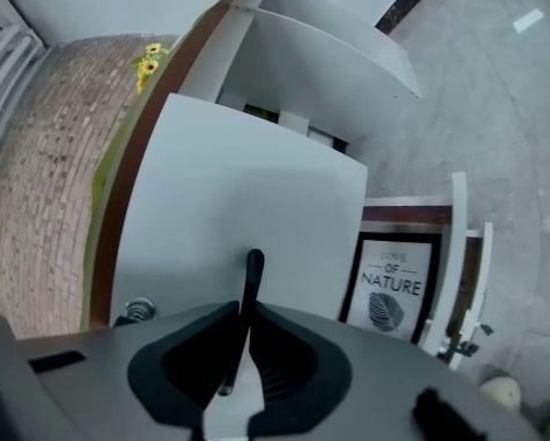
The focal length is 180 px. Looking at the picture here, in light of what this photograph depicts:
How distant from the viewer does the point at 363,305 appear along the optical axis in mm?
298

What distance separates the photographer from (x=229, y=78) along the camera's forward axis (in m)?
0.597

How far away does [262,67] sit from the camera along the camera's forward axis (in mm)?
533

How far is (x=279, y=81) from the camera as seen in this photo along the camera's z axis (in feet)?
1.948

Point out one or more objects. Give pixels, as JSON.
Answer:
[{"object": "thin black drawer handle", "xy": [251, 282]}]

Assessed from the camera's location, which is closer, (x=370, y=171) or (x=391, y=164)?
(x=391, y=164)

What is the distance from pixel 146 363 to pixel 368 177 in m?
0.899

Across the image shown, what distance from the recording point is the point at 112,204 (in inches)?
6.98

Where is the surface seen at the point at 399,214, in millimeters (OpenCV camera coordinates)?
(191, -8, 249)

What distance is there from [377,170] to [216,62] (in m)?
0.718

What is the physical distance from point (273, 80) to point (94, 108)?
1028 mm

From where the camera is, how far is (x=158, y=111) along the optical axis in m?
0.226

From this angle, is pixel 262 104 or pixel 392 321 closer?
pixel 392 321

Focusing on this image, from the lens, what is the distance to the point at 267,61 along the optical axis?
505 mm

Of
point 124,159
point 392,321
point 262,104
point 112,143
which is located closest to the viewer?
point 112,143

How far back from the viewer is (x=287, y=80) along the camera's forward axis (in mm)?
583

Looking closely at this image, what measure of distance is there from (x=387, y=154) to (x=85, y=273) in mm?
946

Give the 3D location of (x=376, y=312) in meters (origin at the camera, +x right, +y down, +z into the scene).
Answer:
(0.181, 0.158, 0.275)
